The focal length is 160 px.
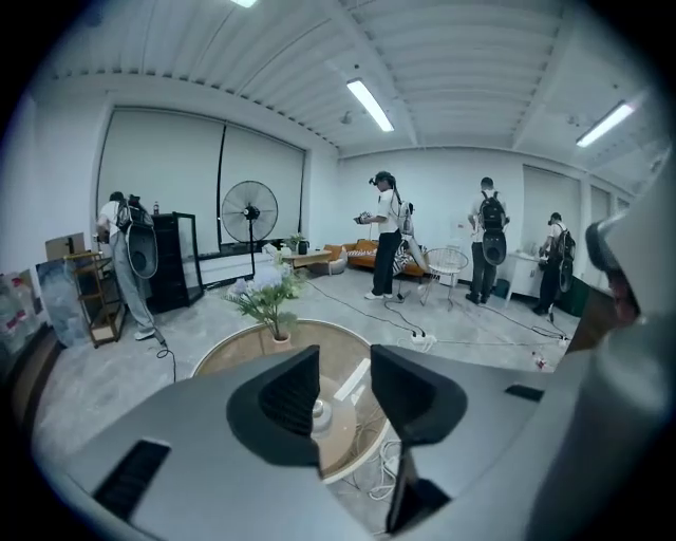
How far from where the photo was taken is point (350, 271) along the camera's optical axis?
328.0cm

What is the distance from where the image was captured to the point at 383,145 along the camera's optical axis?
2838 millimetres

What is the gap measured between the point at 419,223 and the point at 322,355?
3.126 meters

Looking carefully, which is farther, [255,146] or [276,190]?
[276,190]

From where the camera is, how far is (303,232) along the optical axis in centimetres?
334.6

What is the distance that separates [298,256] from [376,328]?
4.689 feet

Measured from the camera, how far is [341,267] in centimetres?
302.3

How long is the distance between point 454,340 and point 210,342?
2025 millimetres

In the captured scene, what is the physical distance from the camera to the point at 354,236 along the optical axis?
377.5 cm

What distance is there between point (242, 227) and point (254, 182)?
0.578 meters

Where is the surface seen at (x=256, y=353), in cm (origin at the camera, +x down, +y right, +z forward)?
(34.1, -33.8, 55.3)

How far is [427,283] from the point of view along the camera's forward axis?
264.3 cm

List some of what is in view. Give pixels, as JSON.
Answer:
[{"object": "container", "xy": [320, 411]}]

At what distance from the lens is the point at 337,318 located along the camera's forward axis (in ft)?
4.931

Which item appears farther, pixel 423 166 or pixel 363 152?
pixel 363 152

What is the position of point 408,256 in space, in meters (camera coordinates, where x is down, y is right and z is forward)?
(-0.242, 1.277, 2.839)

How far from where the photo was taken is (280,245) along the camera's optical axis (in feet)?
9.882

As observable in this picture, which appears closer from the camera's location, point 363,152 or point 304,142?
point 304,142
